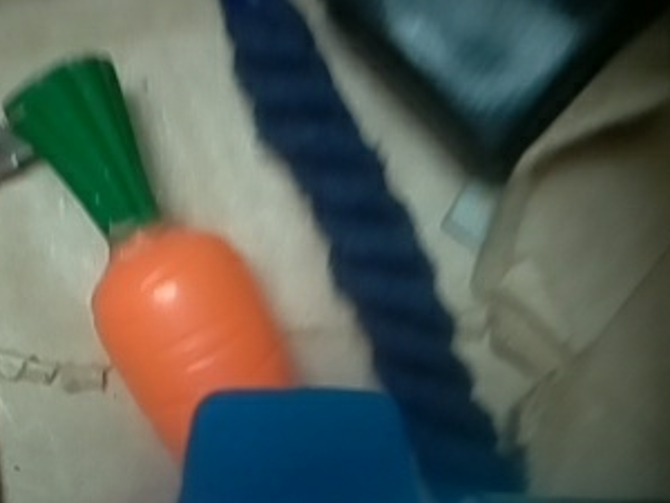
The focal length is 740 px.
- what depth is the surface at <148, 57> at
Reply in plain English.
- Roughly 14.5 centimeters from the viewpoint.
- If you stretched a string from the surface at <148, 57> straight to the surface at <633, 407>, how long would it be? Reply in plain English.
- I'd say 11.8 centimeters.
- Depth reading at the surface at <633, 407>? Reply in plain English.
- I'd say 14.6 centimeters.
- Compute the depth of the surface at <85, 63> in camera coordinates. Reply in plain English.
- It's roughly 13.0 centimeters from the lens.
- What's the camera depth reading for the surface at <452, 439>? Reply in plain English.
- Estimated at 13.1 centimeters.
